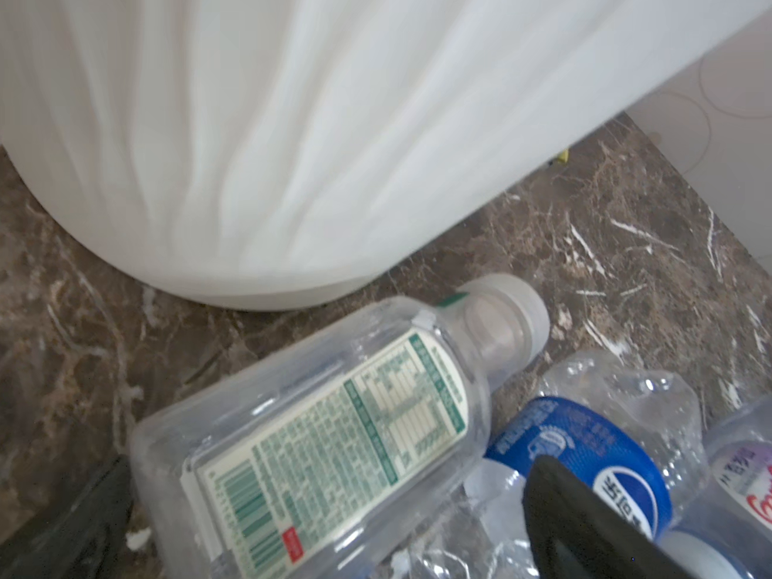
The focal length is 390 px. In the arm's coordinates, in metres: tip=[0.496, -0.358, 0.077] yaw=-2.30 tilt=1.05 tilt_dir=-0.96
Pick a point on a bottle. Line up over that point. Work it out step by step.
Bottle: pixel (291, 470)
Going straight down, the gripper lands at: (323, 479)
Error right in the image ~ -0.008 m
Error up in the image ~ 0.001 m
Image right, in the arm's axes = (cos(yaw), sin(yaw)) = (cos(-2.30), sin(-2.30)) = (-0.666, -0.746)
Image up, in the arm's axes = (-sin(yaw), cos(yaw)) = (0.746, -0.666)
Move = error right * image right + error up * image up = -0.008 * (-0.666, -0.746) + 0.001 * (0.746, -0.666) = (0.006, 0.005) m
New position = tip + move = (0.496, -0.358) + (0.006, 0.005) = (0.502, -0.353) m
Distance to move = sqrt(0.006**2 + 0.005**2) = 0.008 m
Already lined up (within 0.02 m)? 0.008 < 0.02, so yes
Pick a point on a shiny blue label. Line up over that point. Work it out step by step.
Shiny blue label: pixel (557, 429)
Going straight down, the gripper lands at: (323, 479)
Error right in the image ~ 0.099 m
Error up in the image ~ 0.016 m
Image right, in the arm's axes = (cos(yaw), sin(yaw)) = (cos(-2.30), sin(-2.30)) = (-0.666, -0.746)
Image up, in the arm's axes = (-sin(yaw), cos(yaw)) = (0.746, -0.666)
Move = error right * image right + error up * image up = 0.099 * (-0.666, -0.746) + 0.016 * (0.746, -0.666) = (-0.054, -0.085) m
New position = tip + move = (0.496, -0.358) + (-0.054, -0.085) = (0.442, -0.443) m
Distance to move = sqrt((-0.054)**2 + (-0.085)**2) = 0.101 m
Already lined up (within 0.02 m)? 0.101 >= 0.02, so no
